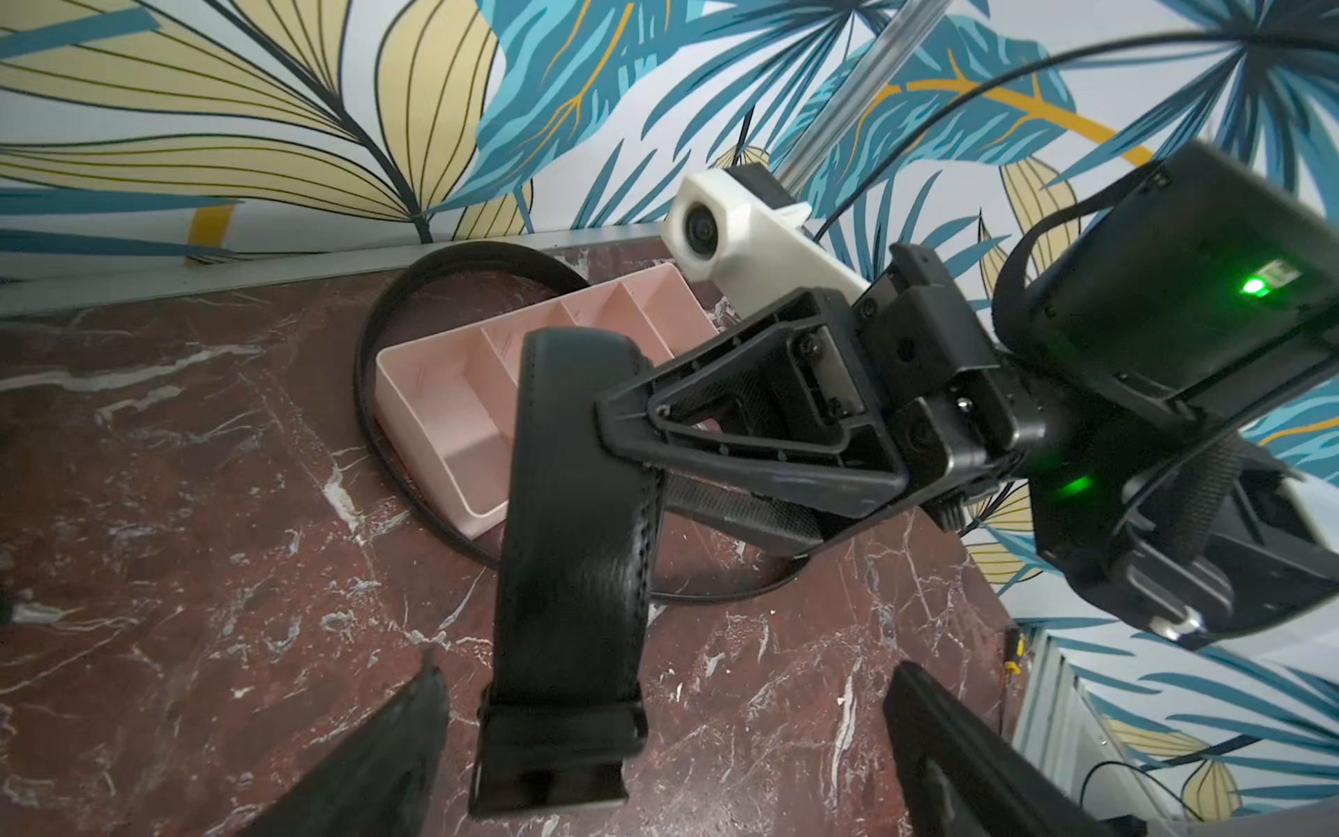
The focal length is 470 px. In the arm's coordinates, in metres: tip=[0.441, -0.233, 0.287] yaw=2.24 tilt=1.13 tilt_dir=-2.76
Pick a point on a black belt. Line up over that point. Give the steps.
Black belt: pixel (560, 710)
Where the gripper would land: (618, 690)
Error right in the image ≈ -0.012 m
Error up in the image ≈ -0.004 m
Image right, in the arm's axes = (cos(yaw), sin(yaw)) = (cos(2.24), sin(2.24)) = (-0.620, 0.784)
Image up, in the arm's axes = (-sin(yaw), cos(yaw)) = (-0.784, -0.620)
Move = error right · image right + error up · image up = -0.012 · (-0.620, 0.784) + (-0.004) · (-0.784, -0.620) = (0.011, -0.007) m
Target = tip + move = (0.441, -0.233) + (0.011, -0.007) = (0.452, -0.240) m
Length of the move = √(0.011² + (-0.007)²) = 0.013 m
Lined up already (within 0.02 m)? 0.013 < 0.02, so yes
